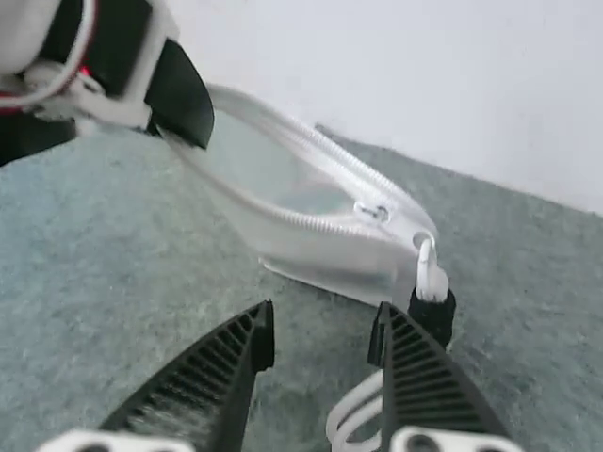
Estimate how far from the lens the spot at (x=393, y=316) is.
12 centimeters.

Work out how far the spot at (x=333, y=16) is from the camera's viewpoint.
51 centimeters.

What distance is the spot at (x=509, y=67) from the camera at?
41 centimeters.

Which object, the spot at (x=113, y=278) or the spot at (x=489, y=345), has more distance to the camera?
The spot at (x=113, y=278).

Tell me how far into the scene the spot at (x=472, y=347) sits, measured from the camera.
31 centimeters.

